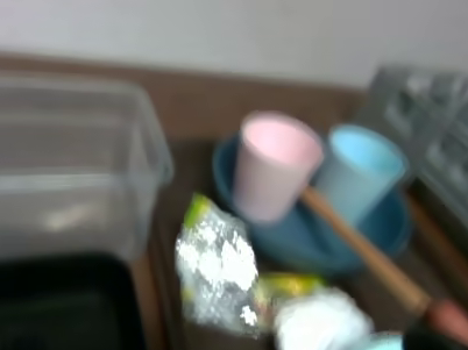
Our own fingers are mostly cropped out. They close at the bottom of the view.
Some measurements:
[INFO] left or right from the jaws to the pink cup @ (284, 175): Right.
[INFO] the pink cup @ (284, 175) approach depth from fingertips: 9.2 in.
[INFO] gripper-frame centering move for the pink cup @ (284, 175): Right 2.0 in, down 1.7 in.
